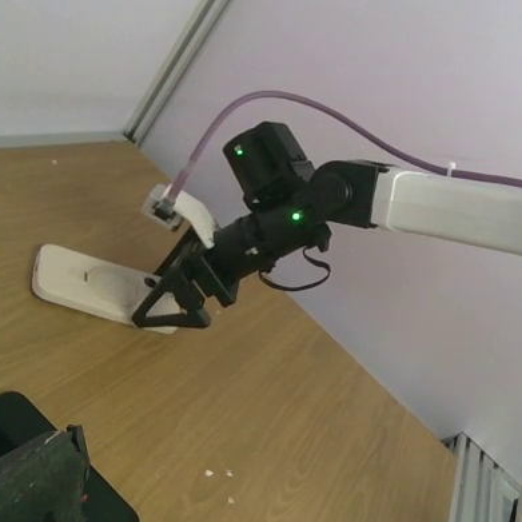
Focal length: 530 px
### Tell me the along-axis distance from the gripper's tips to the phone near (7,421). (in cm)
Approximately 22.6 cm

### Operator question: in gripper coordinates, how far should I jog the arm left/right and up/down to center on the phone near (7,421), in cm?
Left: 23.3 cm, down: 19.1 cm

